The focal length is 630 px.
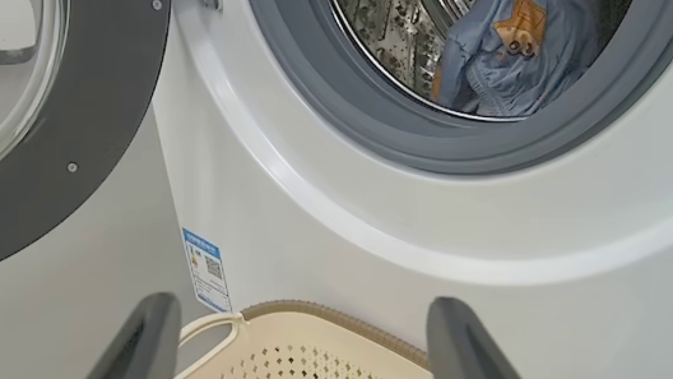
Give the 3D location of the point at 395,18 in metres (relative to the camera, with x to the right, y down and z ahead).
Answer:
(0.058, -0.165, 0.618)

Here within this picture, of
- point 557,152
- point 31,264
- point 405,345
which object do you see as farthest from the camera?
point 31,264

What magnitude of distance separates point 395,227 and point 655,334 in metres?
0.197

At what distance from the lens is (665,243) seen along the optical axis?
0.361 m

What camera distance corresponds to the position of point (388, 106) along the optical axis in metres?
0.503

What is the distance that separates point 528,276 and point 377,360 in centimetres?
17.5

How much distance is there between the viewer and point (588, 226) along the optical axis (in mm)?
402

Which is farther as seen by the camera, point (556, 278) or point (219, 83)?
point (219, 83)

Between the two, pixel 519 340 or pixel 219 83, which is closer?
pixel 519 340

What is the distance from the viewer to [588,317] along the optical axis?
411mm

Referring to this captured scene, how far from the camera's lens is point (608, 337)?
408 millimetres

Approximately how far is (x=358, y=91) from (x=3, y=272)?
25.39 inches

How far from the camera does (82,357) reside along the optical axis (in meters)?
0.716

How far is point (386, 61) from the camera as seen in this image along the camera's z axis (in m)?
0.570

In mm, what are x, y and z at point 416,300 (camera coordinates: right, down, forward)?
(64, 90, 503)

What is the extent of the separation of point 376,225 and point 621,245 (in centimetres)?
19.1

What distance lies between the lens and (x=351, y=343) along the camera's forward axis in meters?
0.562

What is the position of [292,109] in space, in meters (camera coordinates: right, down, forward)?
(-0.036, -0.067, 0.527)

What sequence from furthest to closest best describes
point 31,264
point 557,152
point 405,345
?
1. point 31,264
2. point 405,345
3. point 557,152

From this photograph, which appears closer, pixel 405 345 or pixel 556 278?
pixel 556 278

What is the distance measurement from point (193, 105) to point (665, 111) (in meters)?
0.388

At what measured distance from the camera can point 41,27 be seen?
0.435 m
